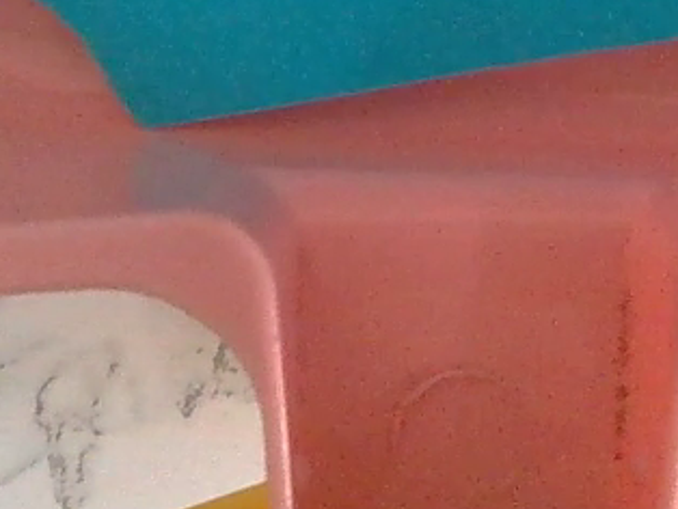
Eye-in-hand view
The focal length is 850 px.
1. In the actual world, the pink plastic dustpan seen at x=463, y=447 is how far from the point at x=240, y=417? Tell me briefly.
Around 5.7 cm, point to point.
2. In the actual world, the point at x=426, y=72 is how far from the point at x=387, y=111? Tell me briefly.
Around 0.4 cm, point to point.
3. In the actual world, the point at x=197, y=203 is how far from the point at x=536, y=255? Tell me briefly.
Around 2.2 cm, point to point.
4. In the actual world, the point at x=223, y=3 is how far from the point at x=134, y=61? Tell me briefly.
Around 0.9 cm, point to point.
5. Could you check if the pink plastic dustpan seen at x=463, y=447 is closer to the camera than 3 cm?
no
